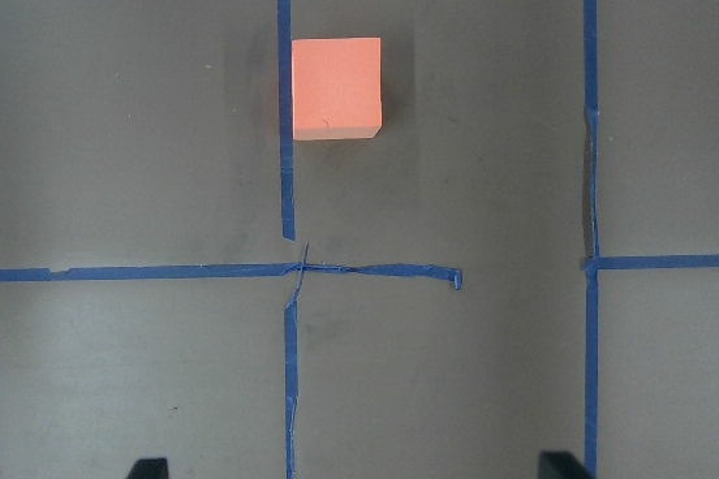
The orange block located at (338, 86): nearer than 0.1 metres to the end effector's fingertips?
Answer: Nope.
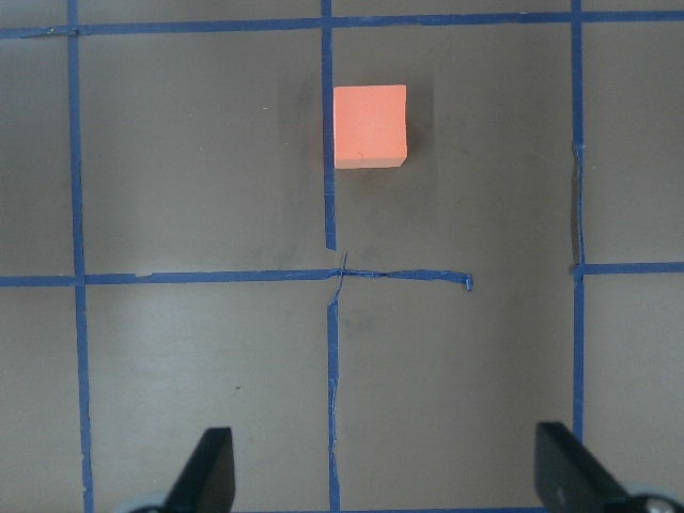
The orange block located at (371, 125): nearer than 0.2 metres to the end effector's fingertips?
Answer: Nope.
